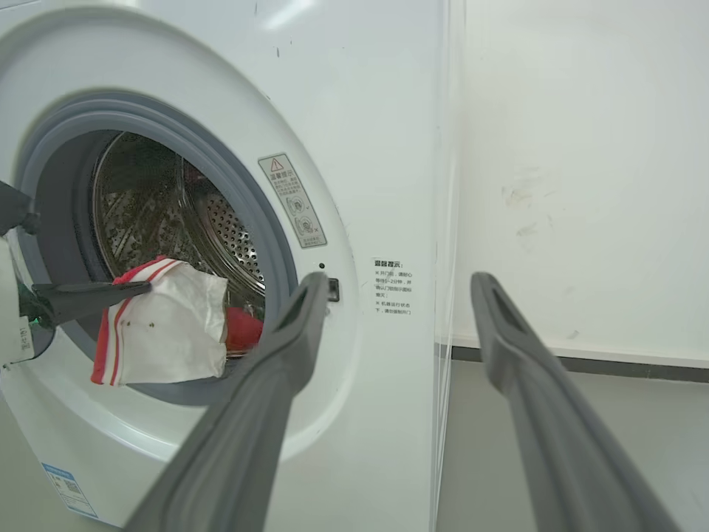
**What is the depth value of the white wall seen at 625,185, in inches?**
28.5in

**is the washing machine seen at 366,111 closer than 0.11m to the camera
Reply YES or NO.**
NO

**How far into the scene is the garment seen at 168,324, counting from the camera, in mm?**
361mm

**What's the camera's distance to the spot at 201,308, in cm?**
38.6cm

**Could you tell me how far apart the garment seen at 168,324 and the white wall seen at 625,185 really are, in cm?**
87.3cm

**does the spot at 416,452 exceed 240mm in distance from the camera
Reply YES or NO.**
YES

